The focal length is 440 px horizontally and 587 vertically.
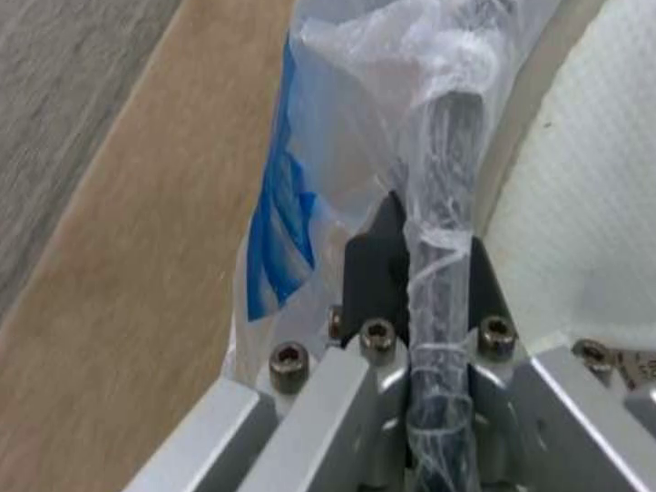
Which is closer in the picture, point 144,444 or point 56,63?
point 144,444

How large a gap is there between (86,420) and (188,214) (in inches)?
6.07

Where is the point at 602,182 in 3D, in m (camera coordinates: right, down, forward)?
(0.092, -0.016, 0.140)

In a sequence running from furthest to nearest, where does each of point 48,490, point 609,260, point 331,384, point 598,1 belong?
point 48,490 > point 609,260 > point 598,1 > point 331,384

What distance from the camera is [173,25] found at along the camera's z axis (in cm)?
51.1

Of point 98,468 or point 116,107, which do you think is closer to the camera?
point 98,468

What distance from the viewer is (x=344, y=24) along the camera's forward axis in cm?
12.4

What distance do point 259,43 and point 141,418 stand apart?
316 millimetres

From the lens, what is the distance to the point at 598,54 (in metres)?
0.12

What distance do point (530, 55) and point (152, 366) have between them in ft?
1.17

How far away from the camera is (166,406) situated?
1.245ft

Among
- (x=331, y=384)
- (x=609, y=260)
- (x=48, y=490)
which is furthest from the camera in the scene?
(x=48, y=490)

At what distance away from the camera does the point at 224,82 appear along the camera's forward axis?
19.24 inches

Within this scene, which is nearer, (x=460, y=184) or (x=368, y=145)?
(x=460, y=184)

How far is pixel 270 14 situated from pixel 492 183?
44.7 cm

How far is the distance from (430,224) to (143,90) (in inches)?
17.99

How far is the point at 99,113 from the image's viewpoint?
18.72 inches

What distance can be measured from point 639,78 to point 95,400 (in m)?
0.40

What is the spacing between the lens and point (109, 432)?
0.37 meters

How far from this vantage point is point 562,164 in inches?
5.41

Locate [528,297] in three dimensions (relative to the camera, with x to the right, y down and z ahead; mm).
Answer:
(77, 15, 163)

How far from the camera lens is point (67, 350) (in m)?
0.39

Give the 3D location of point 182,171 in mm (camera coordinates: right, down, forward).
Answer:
(-141, -56, 451)
